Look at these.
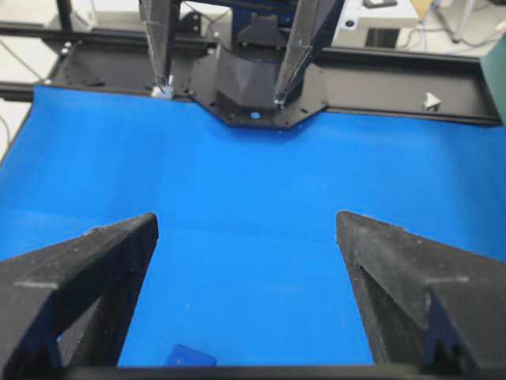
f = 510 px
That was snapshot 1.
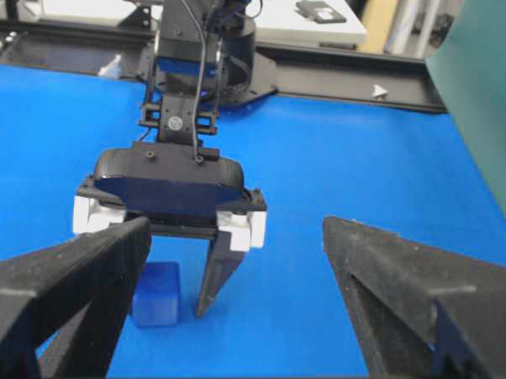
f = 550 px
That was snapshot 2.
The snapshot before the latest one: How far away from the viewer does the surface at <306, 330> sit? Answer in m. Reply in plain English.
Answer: Somewhere near 0.507 m.
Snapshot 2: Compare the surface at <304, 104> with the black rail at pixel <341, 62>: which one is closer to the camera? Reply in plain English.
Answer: That would be the surface at <304, 104>.
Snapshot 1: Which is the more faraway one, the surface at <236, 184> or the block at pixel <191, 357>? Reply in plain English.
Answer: The surface at <236, 184> is farther.
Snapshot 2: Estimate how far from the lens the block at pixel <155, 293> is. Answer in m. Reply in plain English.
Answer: Close to 0.424 m.
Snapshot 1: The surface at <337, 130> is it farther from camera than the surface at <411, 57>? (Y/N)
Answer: N
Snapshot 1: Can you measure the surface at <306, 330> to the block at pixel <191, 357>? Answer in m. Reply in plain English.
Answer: Roughly 0.125 m.
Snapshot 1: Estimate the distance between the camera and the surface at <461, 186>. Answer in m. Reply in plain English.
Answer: I'd estimate 0.650 m.
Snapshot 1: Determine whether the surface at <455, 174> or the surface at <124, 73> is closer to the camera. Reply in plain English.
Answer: Going with the surface at <455, 174>.
